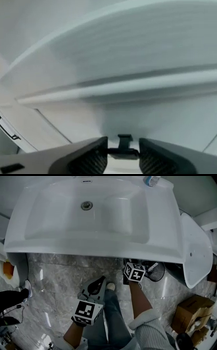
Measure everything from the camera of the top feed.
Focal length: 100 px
Which object has the greater depth, the point at <169, 167> or the point at <83, 109>?
Answer:
The point at <83, 109>
Which object has the greater depth, the point at <110, 141> or the point at <166, 159>?
Answer:
The point at <110, 141>
Which object has the greater depth, the point at <77, 129> or the point at <182, 132>?
Answer:
The point at <77, 129>
Using depth, how far is the point at <169, 167> from the point at <110, 141>?
Answer:
7.4 centimeters
What depth does the camera see the point at <195, 136> at?
Answer:
7.5 centimeters
How far apart, point to point, are the point at <195, 136> and the point at <166, 159>?
Answer:
5.6 centimeters
What distance is there between the point at <83, 109> and the point at <182, 132>?
Answer:
10.1 centimeters
